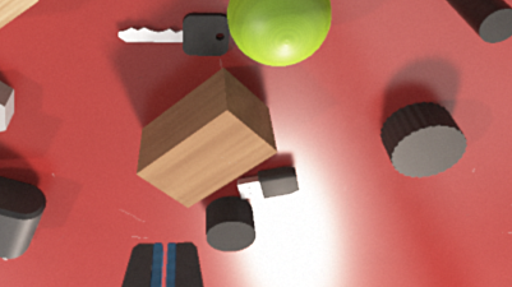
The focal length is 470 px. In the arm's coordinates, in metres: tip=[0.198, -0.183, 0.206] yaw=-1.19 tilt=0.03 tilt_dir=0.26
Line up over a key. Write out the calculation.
Key: pixel (190, 35)
Spot straight below the gripper: (177, 18)
Offset right in the picture: about 0.006 m
Offset up in the picture: about -0.007 m
Picture right, in the arm's axes = (cos(yaw), sin(yaw)) = (cos(-1.19), sin(-1.19)) = (0.372, -0.928)
Picture up, in the arm's axes = (-sin(yaw), cos(yaw)) = (0.928, 0.372)
Move = offset right * picture right + offset up * picture up = 0.006 * (0.372, -0.928) + (-0.007) * (0.928, 0.372) = (-0.004, -0.008) m
Goal = tip + move = (0.198, -0.183) + (-0.004, -0.008) = (0.194, -0.191) m
Length of the move = sqrt((-0.004)^2 + (-0.008)^2) = 0.009 m
Lined up already (within 0.02 m)? 0.009 < 0.02, so yes
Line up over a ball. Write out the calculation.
Ball: pixel (278, 13)
Spot straight below the gripper: (177, 18)
Offset right in the picture: about 0.038 m
Offset up in the picture: about 0.022 m
Picture right, in the arm's axes = (cos(yaw), sin(yaw)) = (cos(-1.19), sin(-1.19)) = (0.372, -0.928)
Picture up, in the arm's axes = (-sin(yaw), cos(yaw)) = (0.928, 0.372)
Move = offset right * picture right + offset up * picture up = 0.038 * (0.372, -0.928) + 0.022 * (0.928, 0.372) = (0.035, -0.027) m
Goal = tip + move = (0.198, -0.183) + (0.035, -0.027) = (0.233, -0.210) m
Length of the move = sqrt(0.035^2 + (-0.027)^2) = 0.044 m
Lined up already (within 0.02 m)? 0.044 >= 0.02, so no
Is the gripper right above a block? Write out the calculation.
Block: pixel (206, 139)
Spot straight below the gripper: (177, 18)
Offset right in the picture: about 0.011 m
Offset up in the picture: about -0.044 m
Picture right, in the arm's axes = (cos(yaw), sin(yaw)) = (cos(-1.19), sin(-1.19)) = (0.372, -0.928)
Picture up, in the arm's axes = (-sin(yaw), cos(yaw)) = (0.928, 0.372)
Move = offset right * picture right + offset up * picture up = 0.011 * (0.372, -0.928) + (-0.044) * (0.928, 0.372) = (-0.037, -0.027) m
Goal = tip + move = (0.198, -0.183) + (-0.037, -0.027) = (0.161, -0.210) m
Length of the move = sqrt((-0.037)^2 + (-0.027)^2) = 0.046 m
Lined up (within 0.02 m)? 0.046 >= 0.02, so no
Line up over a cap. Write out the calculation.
Cap: pixel (481, 8)
Spot straight below the gripper: (177, 18)
Offset right in the picture: about 0.116 m
Offset up in the picture: about 0.016 m
Picture right, in the arm's axes = (cos(yaw), sin(yaw)) = (cos(-1.19), sin(-1.19)) = (0.372, -0.928)
Picture up, in the arm's axes = (-sin(yaw), cos(yaw)) = (0.928, 0.372)
Move = offset right * picture right + offset up * picture up = 0.116 * (0.372, -0.928) + 0.016 * (0.928, 0.372) = (0.058, -0.102) m
Goal = tip + move = (0.198, -0.183) + (0.058, -0.102) = (0.256, -0.285) m
Length of the move = sqrt(0.058^2 + (-0.102)^2) = 0.117 m
Lined up already (within 0.02 m)? 0.117 >= 0.02, so no
